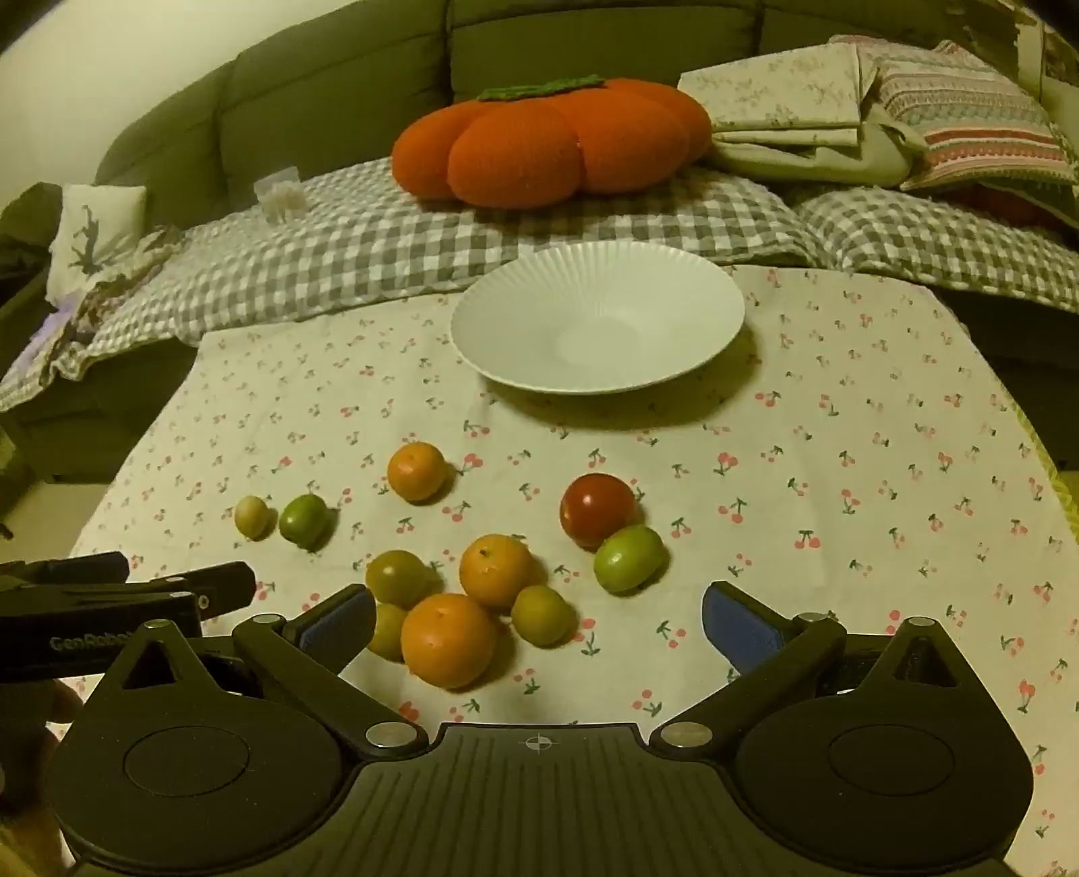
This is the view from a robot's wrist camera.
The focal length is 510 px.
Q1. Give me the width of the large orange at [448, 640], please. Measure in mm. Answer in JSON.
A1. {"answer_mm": 43}

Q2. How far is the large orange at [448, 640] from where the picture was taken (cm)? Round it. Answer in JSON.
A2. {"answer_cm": 20}

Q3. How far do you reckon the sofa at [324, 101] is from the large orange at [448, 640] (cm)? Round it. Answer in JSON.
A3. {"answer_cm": 108}

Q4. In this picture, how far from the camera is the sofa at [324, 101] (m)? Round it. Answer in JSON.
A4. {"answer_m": 0.77}

